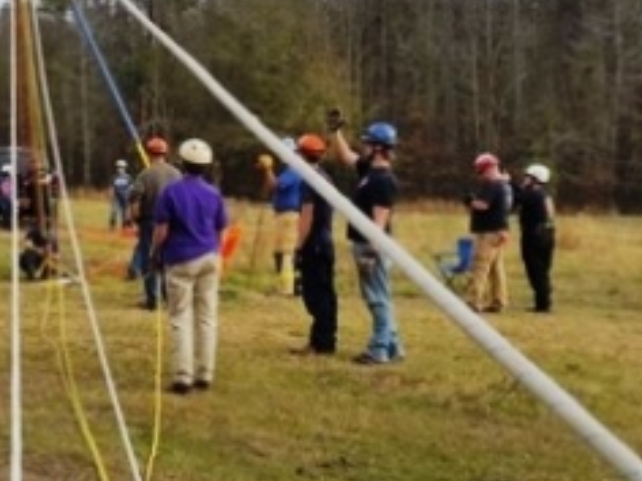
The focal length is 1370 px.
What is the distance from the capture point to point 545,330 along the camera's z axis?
1456 centimetres

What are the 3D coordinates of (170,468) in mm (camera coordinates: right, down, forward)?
(-868, 1309, 7854)

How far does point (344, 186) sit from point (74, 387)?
7041 mm

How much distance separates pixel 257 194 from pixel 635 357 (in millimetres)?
34452

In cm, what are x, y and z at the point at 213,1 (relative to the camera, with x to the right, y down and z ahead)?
(-427, -956, 5411)

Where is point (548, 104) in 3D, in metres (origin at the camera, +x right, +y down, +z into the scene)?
(9.39, -5.71, 58.45)

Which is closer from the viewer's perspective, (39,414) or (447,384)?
(39,414)

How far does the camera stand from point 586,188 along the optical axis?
5438 centimetres

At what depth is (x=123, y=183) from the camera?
25.7 metres

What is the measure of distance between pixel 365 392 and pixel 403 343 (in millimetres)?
2218

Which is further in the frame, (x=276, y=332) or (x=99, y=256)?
(x=99, y=256)

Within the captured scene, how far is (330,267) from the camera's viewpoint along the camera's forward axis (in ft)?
38.0

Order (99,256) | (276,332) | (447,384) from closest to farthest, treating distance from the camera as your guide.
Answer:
1. (447,384)
2. (276,332)
3. (99,256)

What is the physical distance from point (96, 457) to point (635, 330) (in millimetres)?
9159

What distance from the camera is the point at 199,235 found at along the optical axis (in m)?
9.99

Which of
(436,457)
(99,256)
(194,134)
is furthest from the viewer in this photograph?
(194,134)

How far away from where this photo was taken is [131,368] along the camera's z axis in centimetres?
1097

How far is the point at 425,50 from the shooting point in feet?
199

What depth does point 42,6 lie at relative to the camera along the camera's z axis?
52.8 meters

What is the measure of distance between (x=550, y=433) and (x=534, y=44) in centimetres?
5225

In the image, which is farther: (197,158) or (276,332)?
(276,332)

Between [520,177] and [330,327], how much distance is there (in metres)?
6.33

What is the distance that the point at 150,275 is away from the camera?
14.0 m
